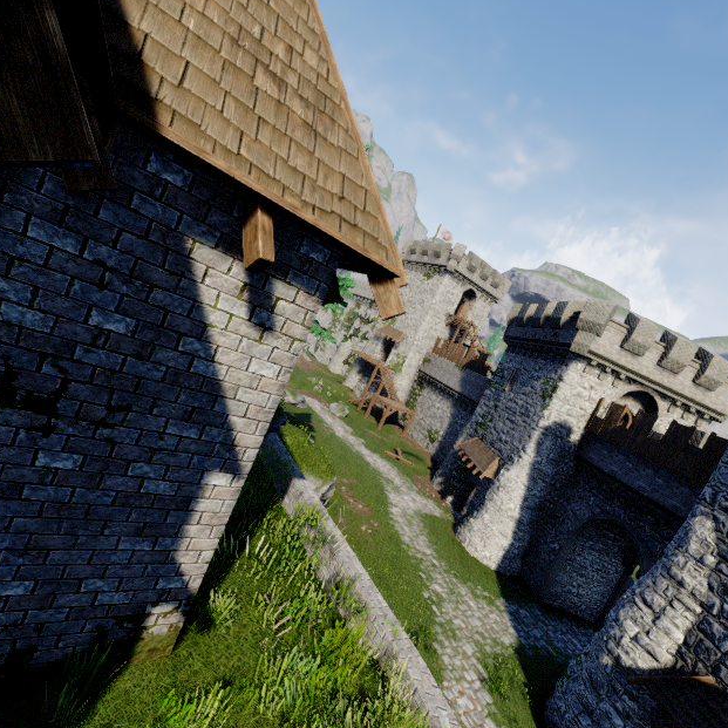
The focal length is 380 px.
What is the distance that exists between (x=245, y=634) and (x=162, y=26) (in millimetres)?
7681

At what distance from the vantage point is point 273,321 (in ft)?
14.2

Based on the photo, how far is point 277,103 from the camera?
3759mm

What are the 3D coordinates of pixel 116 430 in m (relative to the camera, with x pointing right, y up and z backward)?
(-2.56, -0.69, -3.87)

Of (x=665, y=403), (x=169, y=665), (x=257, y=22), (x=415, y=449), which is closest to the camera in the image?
(x=257, y=22)

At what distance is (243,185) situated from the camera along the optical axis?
323 cm

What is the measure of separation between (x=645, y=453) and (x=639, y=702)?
10.5 metres

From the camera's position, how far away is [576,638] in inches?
781

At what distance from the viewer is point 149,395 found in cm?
392

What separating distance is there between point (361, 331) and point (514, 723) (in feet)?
172

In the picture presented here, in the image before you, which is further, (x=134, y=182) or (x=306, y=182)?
(x=306, y=182)

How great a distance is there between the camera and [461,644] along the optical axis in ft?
50.9

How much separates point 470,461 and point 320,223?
94.0 feet

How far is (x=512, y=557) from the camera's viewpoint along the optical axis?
23190mm

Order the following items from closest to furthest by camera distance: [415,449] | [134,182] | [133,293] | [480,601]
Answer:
1. [134,182]
2. [133,293]
3. [480,601]
4. [415,449]

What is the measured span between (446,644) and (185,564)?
47.9ft

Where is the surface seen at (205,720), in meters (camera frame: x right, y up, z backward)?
(-1.84, -4.15, -4.38)

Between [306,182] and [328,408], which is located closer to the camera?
[306,182]

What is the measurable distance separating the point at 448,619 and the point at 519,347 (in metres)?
19.8

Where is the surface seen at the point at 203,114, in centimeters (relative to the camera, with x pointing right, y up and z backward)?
(-136, 212, -316)

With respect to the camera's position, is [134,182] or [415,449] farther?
[415,449]

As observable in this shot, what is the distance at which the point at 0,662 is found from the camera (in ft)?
13.2

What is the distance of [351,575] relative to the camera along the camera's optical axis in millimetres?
8622
